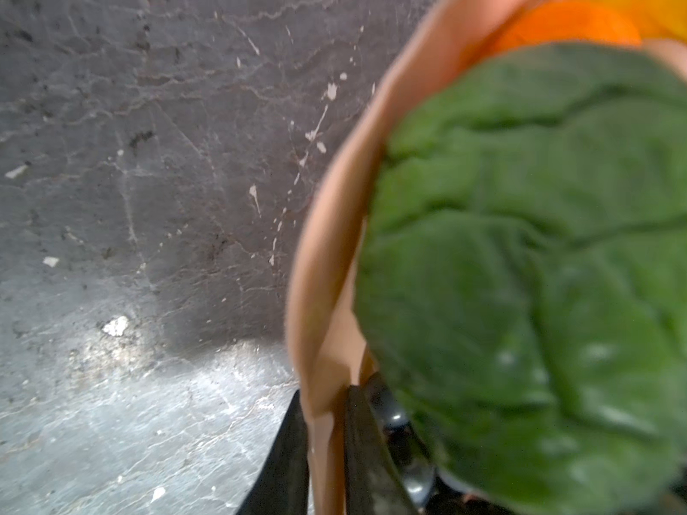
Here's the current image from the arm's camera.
> Distance of point (x=158, y=128) from the lens in cm?
9.0
> Between point (x=72, y=230) and point (x=210, y=310), what's closest to the camera?
point (x=72, y=230)
> How far does the camera sit from point (x=139, y=407) in cm?
10.6
> how far between point (x=360, y=59) and point (x=210, y=310)
Use cm.
11.1
> Tell me how far into the scene point (x=97, y=314) sits, measured from the camera. Use cm.
9.4
